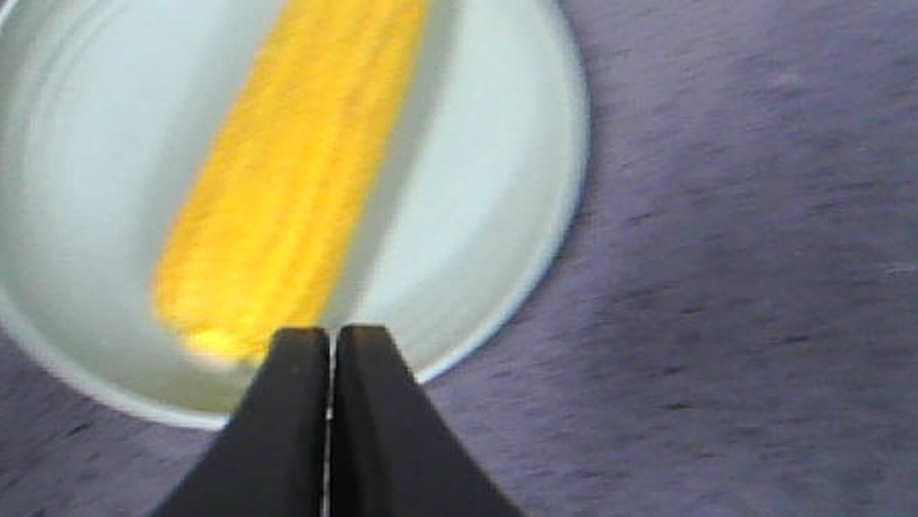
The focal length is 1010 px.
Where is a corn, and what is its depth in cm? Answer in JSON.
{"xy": [257, 247], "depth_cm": 27.5}
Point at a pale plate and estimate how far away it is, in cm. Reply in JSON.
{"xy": [111, 66], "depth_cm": 34.7}
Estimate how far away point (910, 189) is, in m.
0.34
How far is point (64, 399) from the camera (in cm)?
30.6
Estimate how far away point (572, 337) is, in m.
0.31
